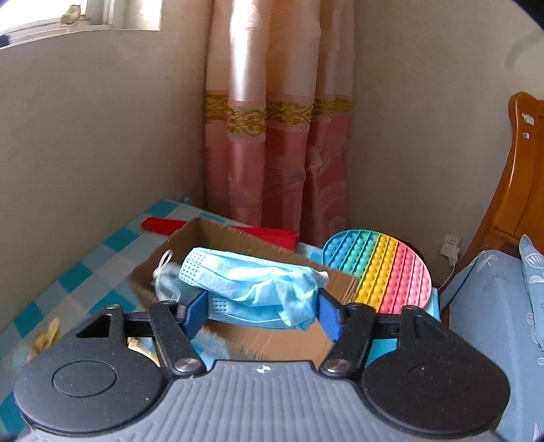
Work out how far the mask at (x=252, y=289) is from the camera's viewpoint. Measure in millimetres. Digits only. -> 117
What distance is pixel (x=362, y=259) from the camera at? Measure in millimetres. Digits only. -> 387
I need to know which is nearer the camera, pixel (x=108, y=167) or the box at (x=272, y=343). -> box at (x=272, y=343)
Q: distance between the box at (x=272, y=343) and the mask at (x=252, y=289)? Measure in millimetres. Digits only. -> 186
What is the distance between the camera and pixel (x=296, y=303)? Measure in millimetres. Digits only. -> 115
Depth of pixel (x=258, y=152) from the viewer? Measure in millimetres. Digits only. -> 459
What's the camera depth reading for pixel (x=107, y=62)? Measure in millimetres. Digits only. -> 268
